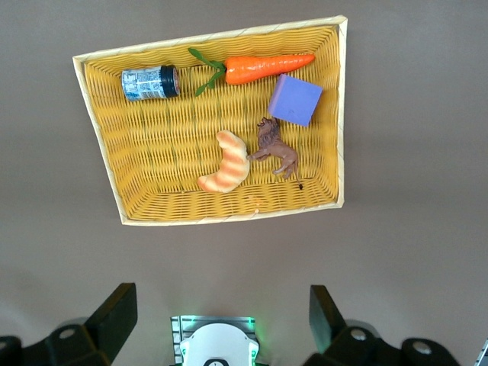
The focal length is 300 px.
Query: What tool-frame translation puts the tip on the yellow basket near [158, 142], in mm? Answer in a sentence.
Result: You'd move 141 mm to the left, 91 mm up and 374 mm forward.
